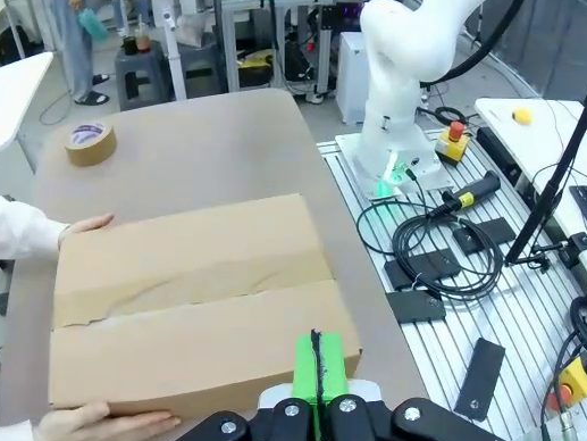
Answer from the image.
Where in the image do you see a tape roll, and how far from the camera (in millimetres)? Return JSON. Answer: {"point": [91, 141], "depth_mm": 753}
